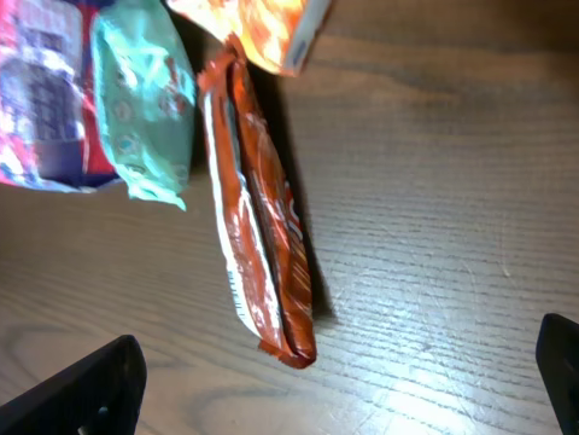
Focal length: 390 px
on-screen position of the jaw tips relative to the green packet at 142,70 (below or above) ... below
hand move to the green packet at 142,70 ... 9.5 cm left, 5.6 cm up and 13.9 cm forward
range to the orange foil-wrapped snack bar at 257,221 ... 19.8 cm
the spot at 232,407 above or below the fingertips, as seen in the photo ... below
